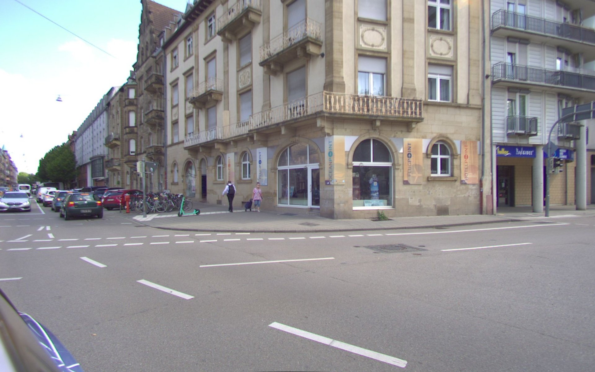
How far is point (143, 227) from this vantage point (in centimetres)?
1507

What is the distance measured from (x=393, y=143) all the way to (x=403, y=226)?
156 inches

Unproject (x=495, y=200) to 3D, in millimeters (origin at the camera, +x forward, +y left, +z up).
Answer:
(16916, -11114, -809)

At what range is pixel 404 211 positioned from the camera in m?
15.1

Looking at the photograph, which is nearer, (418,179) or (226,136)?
(418,179)

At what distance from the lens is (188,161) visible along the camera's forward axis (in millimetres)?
27386

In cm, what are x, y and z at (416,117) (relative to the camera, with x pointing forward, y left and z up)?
(1486, -595, 316)

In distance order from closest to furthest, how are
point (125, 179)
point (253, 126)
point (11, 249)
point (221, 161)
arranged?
1. point (11, 249)
2. point (253, 126)
3. point (221, 161)
4. point (125, 179)

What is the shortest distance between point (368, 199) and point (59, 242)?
47.4ft

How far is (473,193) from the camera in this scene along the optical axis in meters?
16.3

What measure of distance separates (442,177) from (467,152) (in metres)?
1.87

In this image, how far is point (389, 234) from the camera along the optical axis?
39.2ft

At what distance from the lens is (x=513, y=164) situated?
22.4 meters

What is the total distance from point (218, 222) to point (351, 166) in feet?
22.8

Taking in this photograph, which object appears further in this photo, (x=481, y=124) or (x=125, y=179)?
(x=125, y=179)

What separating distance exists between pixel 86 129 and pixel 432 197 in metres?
86.9

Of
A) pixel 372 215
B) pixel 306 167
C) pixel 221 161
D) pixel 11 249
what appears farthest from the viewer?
pixel 221 161

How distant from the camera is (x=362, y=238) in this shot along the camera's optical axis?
36.1 feet

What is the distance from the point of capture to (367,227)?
1336 cm

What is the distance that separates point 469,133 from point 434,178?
3067mm

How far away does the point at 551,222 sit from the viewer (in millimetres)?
14845

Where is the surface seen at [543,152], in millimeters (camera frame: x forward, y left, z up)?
(18185, -14731, 1835)

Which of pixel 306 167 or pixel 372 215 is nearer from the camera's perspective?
pixel 372 215
